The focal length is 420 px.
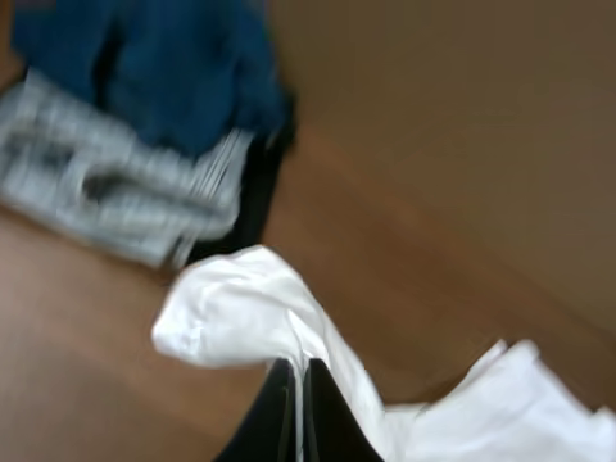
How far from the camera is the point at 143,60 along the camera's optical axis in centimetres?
34.1

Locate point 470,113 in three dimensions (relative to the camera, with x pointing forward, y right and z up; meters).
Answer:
(0.462, 0.180, 0.130)

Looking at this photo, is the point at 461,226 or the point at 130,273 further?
the point at 461,226

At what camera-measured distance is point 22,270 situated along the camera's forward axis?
0.34m

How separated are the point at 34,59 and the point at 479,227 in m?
0.54

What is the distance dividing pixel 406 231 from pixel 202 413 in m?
0.34

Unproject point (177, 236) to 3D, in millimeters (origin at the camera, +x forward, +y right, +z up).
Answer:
(363, -114, -5)

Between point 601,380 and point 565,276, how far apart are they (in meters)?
0.15

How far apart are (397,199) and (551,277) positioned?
253mm

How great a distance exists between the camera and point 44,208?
338 millimetres

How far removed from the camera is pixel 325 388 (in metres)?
0.08

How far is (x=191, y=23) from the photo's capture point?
373 mm

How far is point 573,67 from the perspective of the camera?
38.9cm

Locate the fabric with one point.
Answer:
(245, 308)

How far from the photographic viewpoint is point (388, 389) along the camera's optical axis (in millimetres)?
432

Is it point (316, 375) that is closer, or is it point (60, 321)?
point (316, 375)

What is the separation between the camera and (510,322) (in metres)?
0.56

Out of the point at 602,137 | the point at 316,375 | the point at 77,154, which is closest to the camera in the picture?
the point at 316,375
